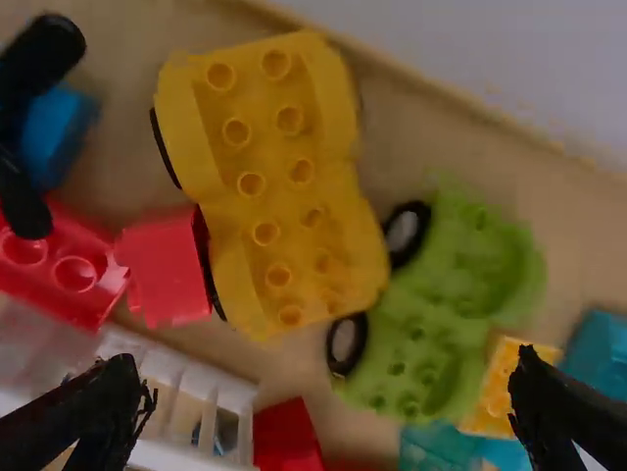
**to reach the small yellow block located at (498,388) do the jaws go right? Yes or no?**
Yes

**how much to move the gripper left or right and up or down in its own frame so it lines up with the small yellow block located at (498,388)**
3.1 inches to the right, 2.5 inches down

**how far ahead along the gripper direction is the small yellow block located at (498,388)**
2.2 inches

